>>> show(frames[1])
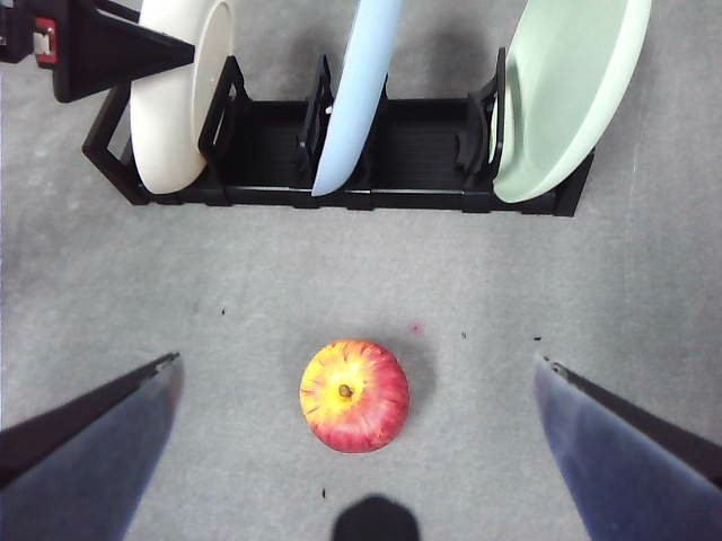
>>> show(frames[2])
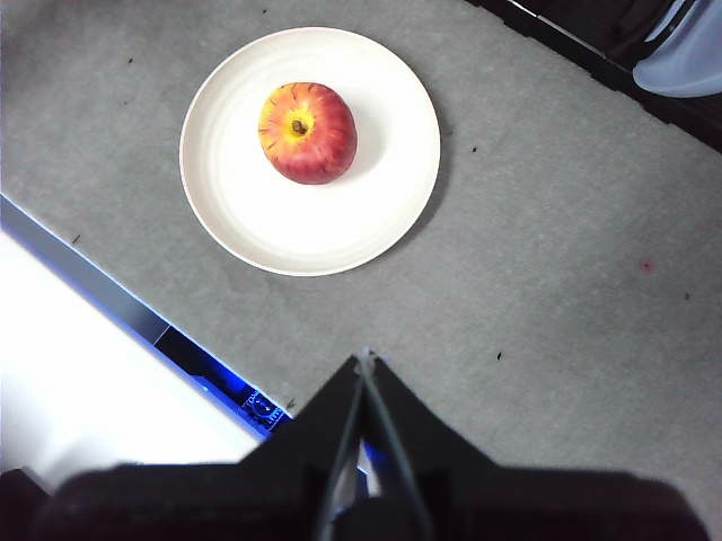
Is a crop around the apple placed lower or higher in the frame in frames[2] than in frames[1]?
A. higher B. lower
A. higher
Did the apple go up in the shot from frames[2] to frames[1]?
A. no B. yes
A. no
